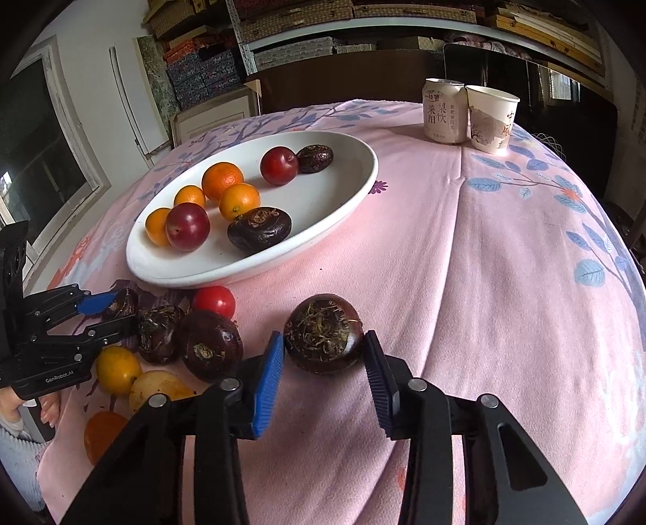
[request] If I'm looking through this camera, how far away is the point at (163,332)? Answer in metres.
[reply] Around 0.131m.
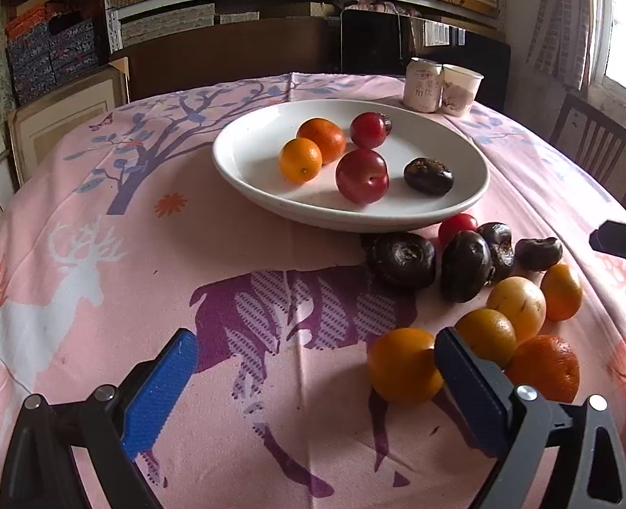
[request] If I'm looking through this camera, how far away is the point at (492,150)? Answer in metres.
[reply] Around 0.331m.
